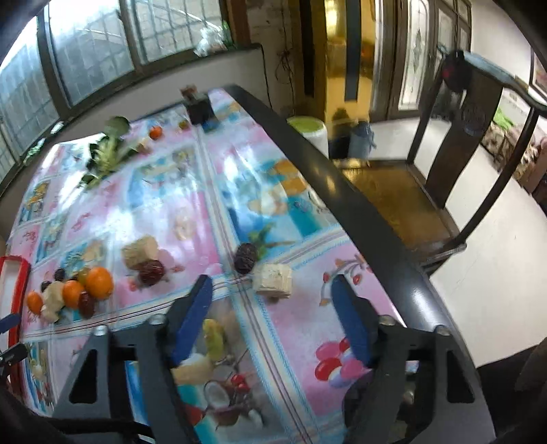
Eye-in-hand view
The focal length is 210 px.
Question: Which is the far one, point (362, 262) or point (342, 308)?
Answer: point (362, 262)

Question: Is point (240, 55) nearer the camera than point (279, 313) is?
Answer: nope

Question: How big is the depth gap between point (292, 169) and point (145, 282)?
Answer: 6.5 centimeters

Question: If I'm looking through this camera, how far away is point (224, 320)?
Answer: 15.7 centimeters

